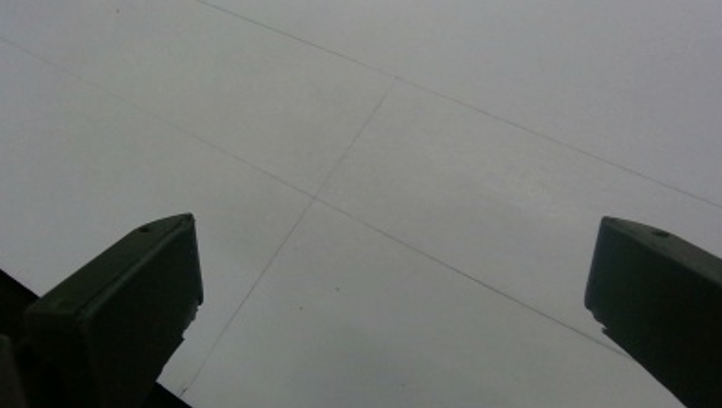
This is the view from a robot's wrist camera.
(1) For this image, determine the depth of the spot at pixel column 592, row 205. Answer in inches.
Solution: Estimated at 7.8 in.
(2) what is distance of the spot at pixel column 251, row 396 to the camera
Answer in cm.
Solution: Maybe 16.5 cm.
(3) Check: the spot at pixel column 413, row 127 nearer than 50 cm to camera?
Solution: yes
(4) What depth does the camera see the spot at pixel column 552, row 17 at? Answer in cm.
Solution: That's 25.8 cm.
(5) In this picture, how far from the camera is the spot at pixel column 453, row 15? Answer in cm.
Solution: It's roughly 26.2 cm from the lens.
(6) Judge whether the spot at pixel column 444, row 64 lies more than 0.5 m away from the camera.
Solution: no
